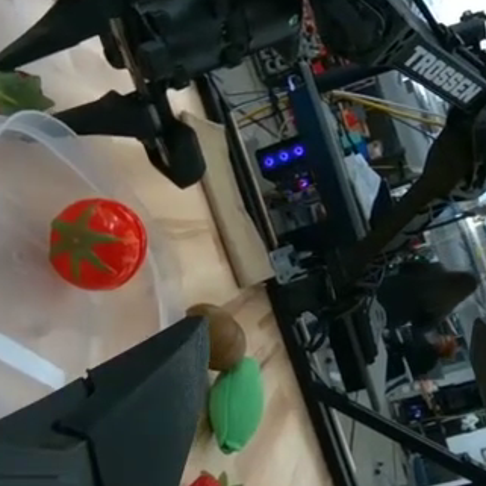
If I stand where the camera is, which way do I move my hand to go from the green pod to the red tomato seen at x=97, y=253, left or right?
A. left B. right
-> A
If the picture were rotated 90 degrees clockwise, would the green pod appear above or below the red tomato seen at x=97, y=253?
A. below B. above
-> A
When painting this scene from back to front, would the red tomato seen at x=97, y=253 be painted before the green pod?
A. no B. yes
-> A
